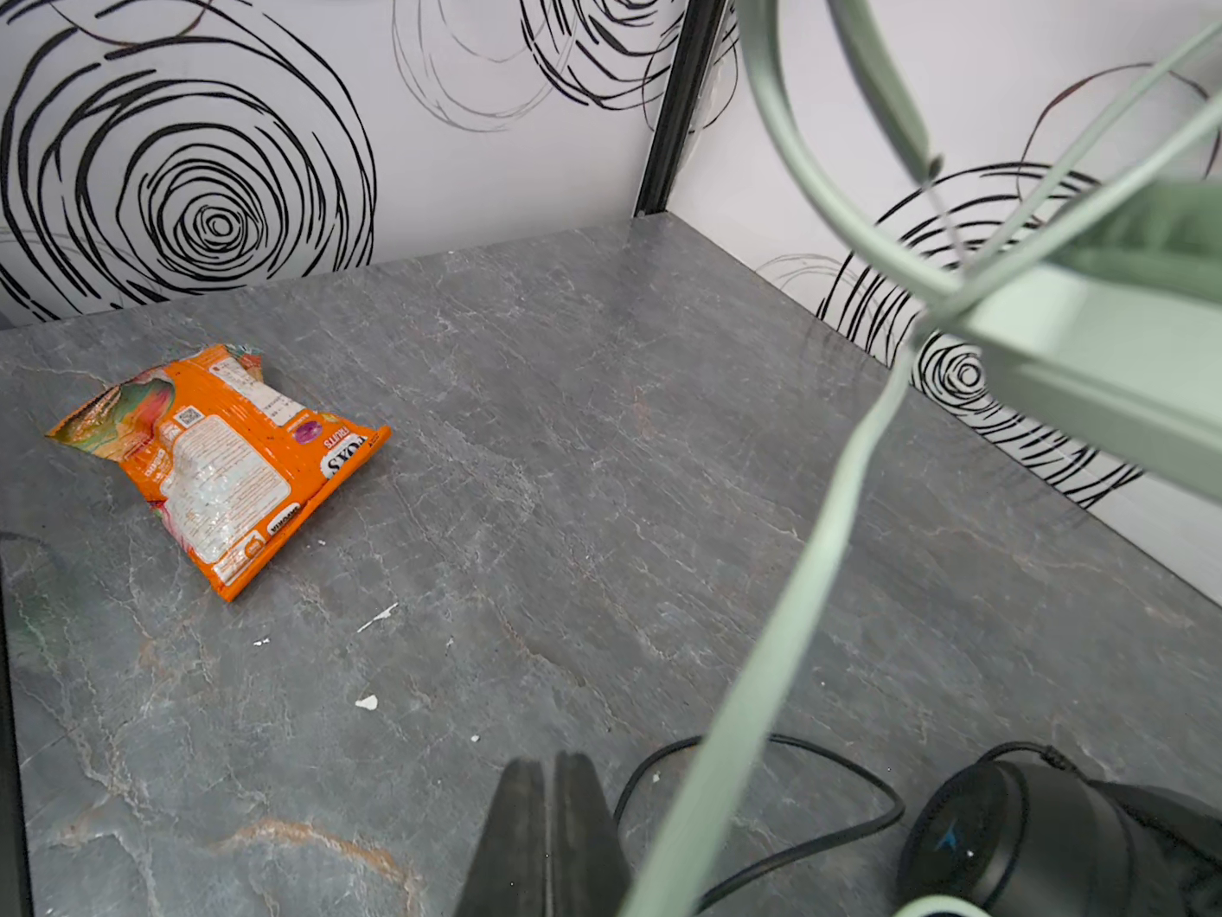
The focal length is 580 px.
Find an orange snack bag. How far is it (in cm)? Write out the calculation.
Pixel: (230, 454)
Edge pixels: (150, 368), (308, 515)
Size in the image = √((308 - 150)² + (515 - 368)²) = 216 px
Real size ≈ 12.9 cm
Depth = focal length × real size / size in the image = 580 × 12.9 / 216 = 34.6 cm
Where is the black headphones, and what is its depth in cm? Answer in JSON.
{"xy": [1124, 880], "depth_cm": 20.0}
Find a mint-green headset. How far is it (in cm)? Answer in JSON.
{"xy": [1181, 321], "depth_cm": 10.2}
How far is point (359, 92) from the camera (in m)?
0.526
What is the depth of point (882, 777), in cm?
31.1
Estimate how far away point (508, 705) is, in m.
0.303
